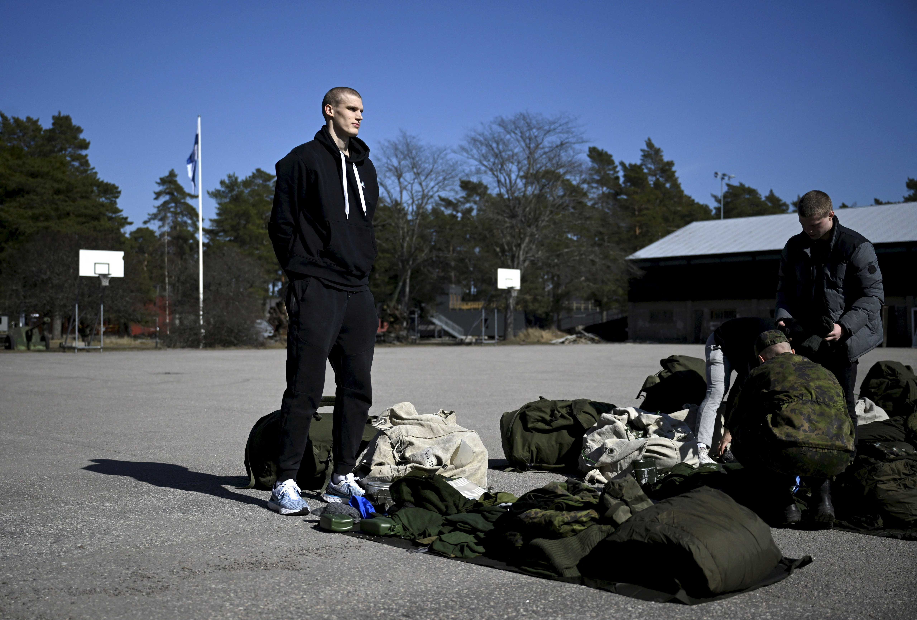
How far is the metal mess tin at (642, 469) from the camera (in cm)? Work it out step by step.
Edge pixels: (644, 457), (644, 485)
Real span ≈ 18.4 cm
Span in the image = 485 − 457 = 28 px
Focal length ≈ 770 px
Depth = focal length × real span ÷ span in the image = 770 × 18.4 ÷ 28 = 506.0 cm
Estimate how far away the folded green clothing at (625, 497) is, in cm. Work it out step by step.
Edge pixels: (604, 516), (644, 492)
Real span ≈ 22.4 cm
Span in the image = √((644 − 604)² + (516 − 492)²) = 47 px
Depth = focal length × real span ÷ span in the image = 770 × 22.4 ÷ 47 = 367.0 cm
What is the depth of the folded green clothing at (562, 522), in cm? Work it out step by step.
Edge pixels: (516, 517), (598, 518)
Real span ≈ 37.5 cm
Span in the image = √((598 − 516)² + (518 − 517)²) = 82 px
Depth = focal length × real span ÷ span in the image = 770 × 37.5 ÷ 82 = 352.1 cm
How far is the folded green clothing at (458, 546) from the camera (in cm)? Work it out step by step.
Edge pixels: (435, 539), (485, 551)
Real span ≈ 24.3 cm
Span in the image = √((485 − 435)² + (551 − 539)²) = 51 px
Depth = focal length × real span ÷ span in the image = 770 × 24.3 ÷ 51 = 366.9 cm
